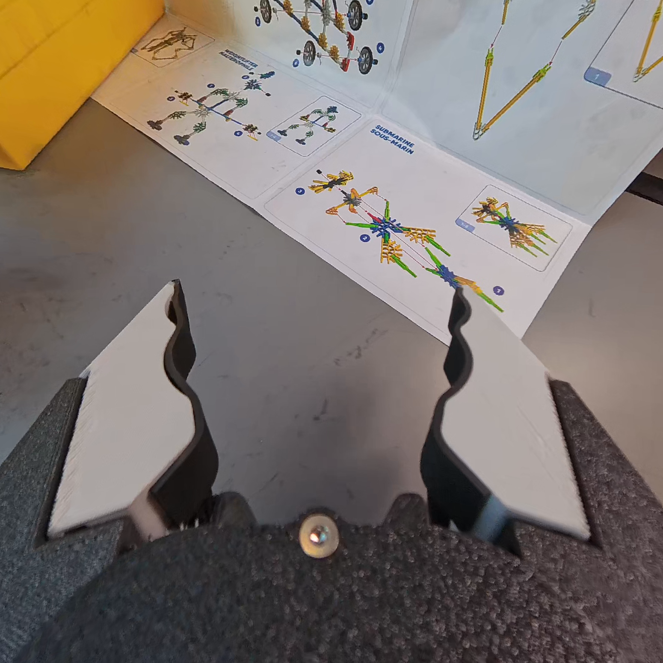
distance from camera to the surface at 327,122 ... 28.4 cm
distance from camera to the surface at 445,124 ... 26.4 cm
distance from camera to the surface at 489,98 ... 24.0 cm
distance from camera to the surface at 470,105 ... 24.9 cm
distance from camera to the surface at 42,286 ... 20.1 cm
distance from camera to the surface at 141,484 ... 6.2 cm
